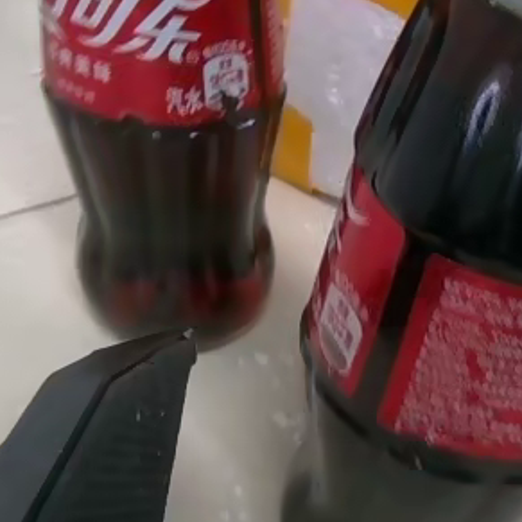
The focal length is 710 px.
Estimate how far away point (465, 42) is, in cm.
8.3
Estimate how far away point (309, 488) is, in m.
0.158
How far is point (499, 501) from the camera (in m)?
0.114
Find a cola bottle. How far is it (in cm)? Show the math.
Position in the image: (164, 90)
Edge pixels: (50, 109), (281, 100)
Apparent size = sqrt((281 - 50)^2 + (109 - 100)^2) = 231 px
Actual size: about 5.4 cm
Depth = focal length * actual size / apparent size = 710 * 5.4 / 231 = 16.6 cm
